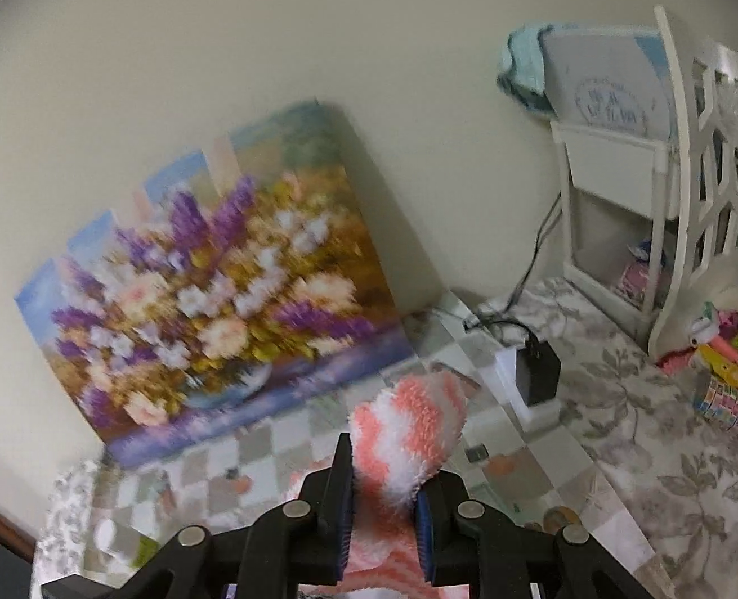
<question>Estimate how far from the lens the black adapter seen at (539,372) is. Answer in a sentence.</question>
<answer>Relative to the camera, the black adapter seen at (539,372) sits at a depth of 32.0 cm.</answer>
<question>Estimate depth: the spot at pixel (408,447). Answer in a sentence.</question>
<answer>Judging by eye, the spot at pixel (408,447) is 8.8 cm from the camera.</answer>
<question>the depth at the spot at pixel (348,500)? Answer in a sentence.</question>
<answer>From where the picture was taken, the spot at pixel (348,500) is about 7.6 cm away.</answer>
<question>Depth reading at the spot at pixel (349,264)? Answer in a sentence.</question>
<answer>The depth at the spot at pixel (349,264) is 46.9 cm.</answer>
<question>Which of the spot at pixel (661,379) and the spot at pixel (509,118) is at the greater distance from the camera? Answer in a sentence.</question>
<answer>Comparing how far the spot at pixel (661,379) and the spot at pixel (509,118) are from the camera, the farther is the spot at pixel (509,118).</answer>
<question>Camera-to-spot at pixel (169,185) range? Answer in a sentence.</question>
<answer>The distance between the lens and the spot at pixel (169,185) is 39.4 cm.</answer>
